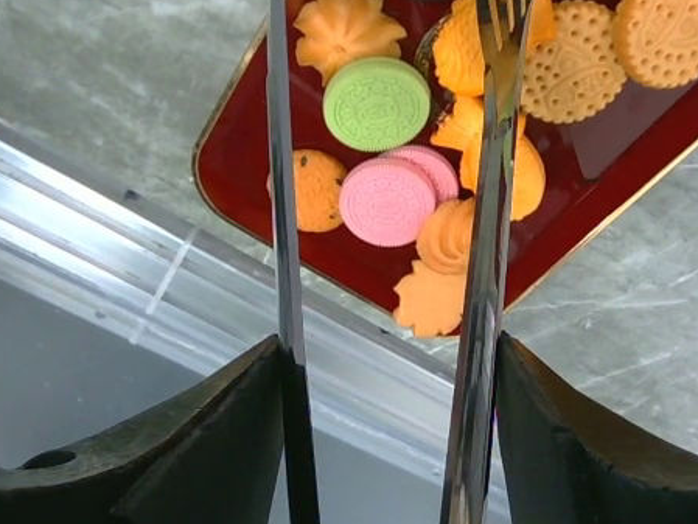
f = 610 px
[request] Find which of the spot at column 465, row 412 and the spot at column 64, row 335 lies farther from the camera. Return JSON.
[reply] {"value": "spot at column 64, row 335"}
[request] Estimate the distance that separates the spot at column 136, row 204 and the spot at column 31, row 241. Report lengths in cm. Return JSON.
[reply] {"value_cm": 6.8}
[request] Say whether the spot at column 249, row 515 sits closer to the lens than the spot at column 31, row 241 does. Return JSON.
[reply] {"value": true}
